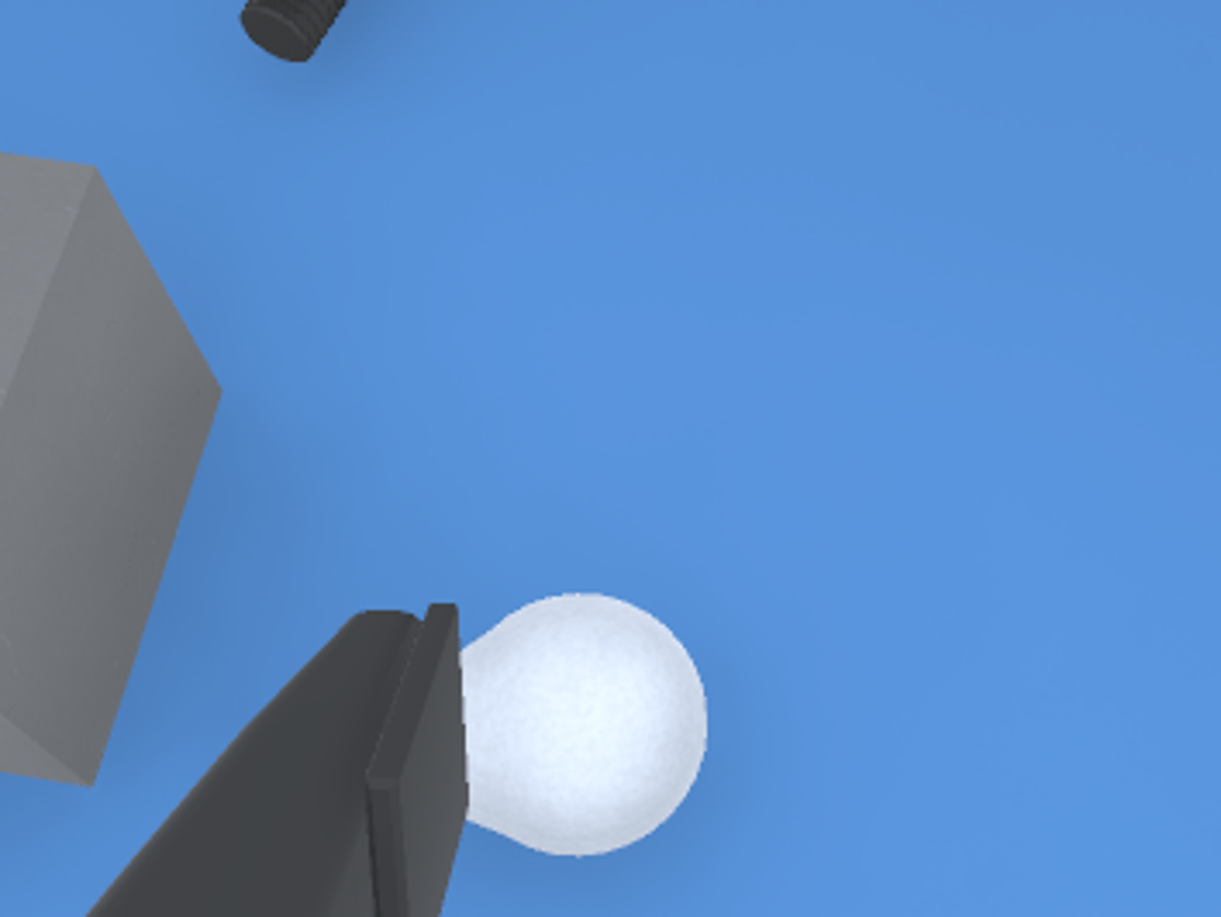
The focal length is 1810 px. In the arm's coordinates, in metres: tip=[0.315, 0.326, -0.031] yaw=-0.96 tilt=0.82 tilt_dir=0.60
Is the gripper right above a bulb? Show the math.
Bulb: pixel (581, 725)
Where the gripper would land, going straight down: (849, 853)
Offset right in the image ≈ -0.026 m
Offset up in the image ≈ 0.006 m
Image right, in the arm's axes = (cos(yaw), sin(yaw)) = (cos(-0.96), sin(-0.96)) = (0.574, -0.819)
Image up, in the arm's axes = (-sin(yaw), cos(yaw)) = (0.819, 0.574)
Move = offset right × image right + offset up × image up = -0.026 × (0.574, -0.819) + 0.006 × (0.819, 0.574) = (-0.010, 0.025) m
New position = tip + move = (0.315, 0.326) + (-0.010, 0.025) = (0.305, 0.351) m
Length of the move = √((-0.010)² + 0.025²) = 0.027 m
Lined up (within 0.02 m)? 0.027 ≥ 0.02, so no
